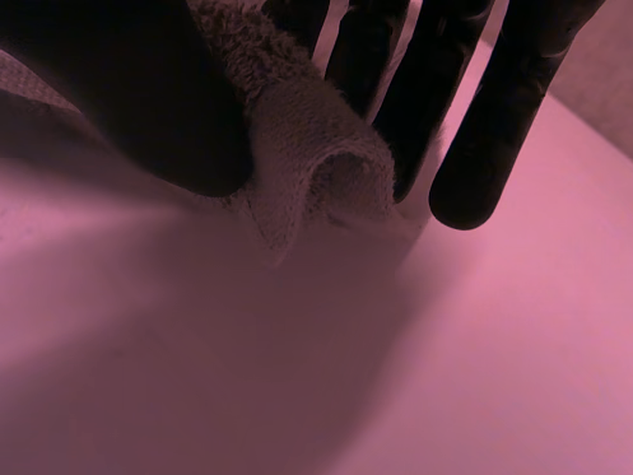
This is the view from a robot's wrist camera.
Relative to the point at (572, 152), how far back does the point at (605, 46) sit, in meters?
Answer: 0.066 metres
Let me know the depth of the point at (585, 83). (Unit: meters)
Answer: 0.524 metres
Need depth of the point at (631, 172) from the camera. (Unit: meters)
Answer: 0.470 metres
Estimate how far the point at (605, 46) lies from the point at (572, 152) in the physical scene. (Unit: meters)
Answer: 0.154 metres
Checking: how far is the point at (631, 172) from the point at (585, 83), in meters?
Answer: 0.116 metres
